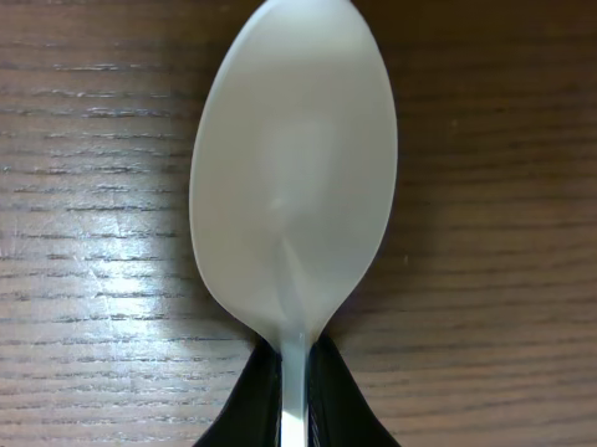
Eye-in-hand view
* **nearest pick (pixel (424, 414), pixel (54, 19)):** Pixel (54, 19).
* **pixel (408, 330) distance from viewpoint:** 9.8cm.
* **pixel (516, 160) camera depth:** 8.3cm.
